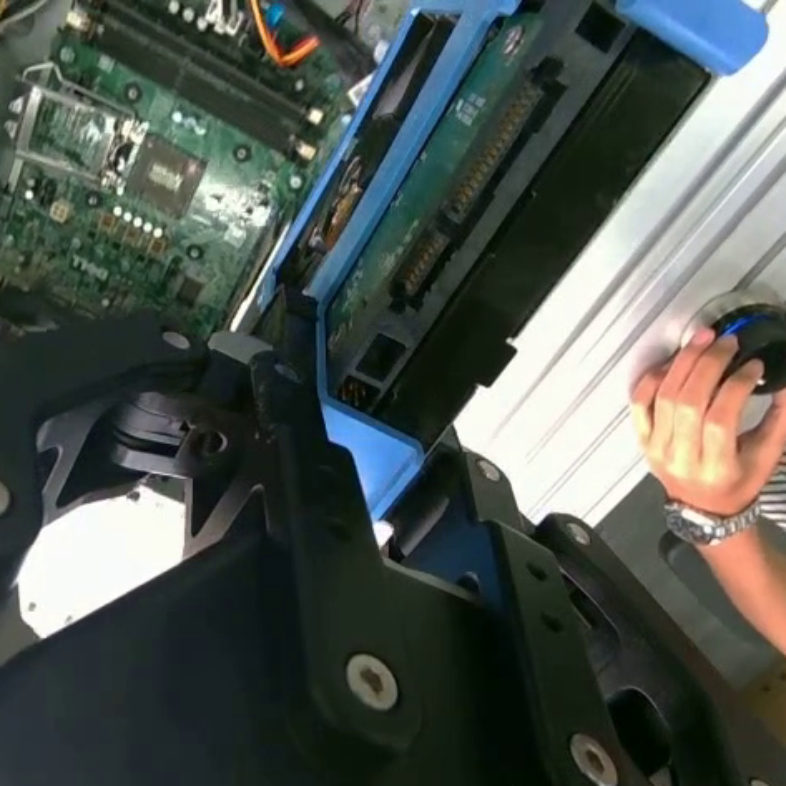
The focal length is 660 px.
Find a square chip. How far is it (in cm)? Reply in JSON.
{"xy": [167, 173], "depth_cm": 42.7}
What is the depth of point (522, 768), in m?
0.070
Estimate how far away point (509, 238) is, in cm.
12.0
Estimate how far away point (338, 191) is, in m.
0.189
